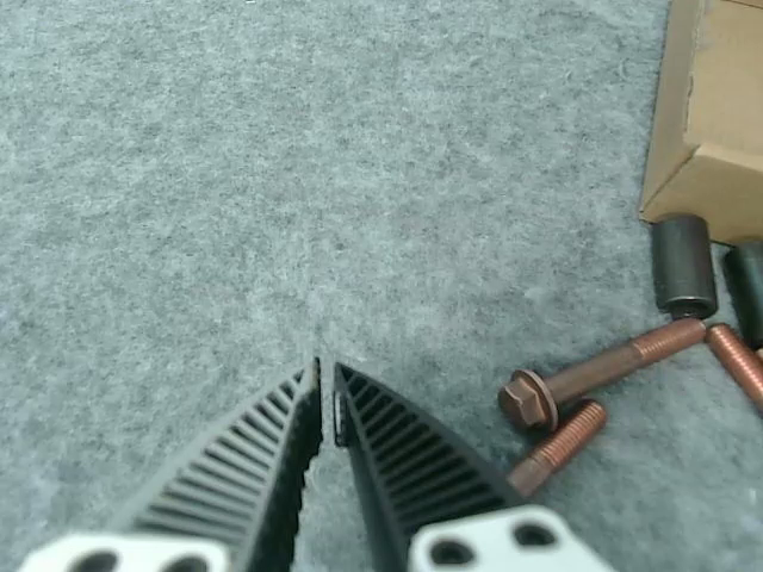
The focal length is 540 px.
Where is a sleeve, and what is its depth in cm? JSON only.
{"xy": [682, 266], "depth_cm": 16.9}
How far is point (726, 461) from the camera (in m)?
0.154
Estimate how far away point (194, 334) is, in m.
0.175
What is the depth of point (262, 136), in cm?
21.1
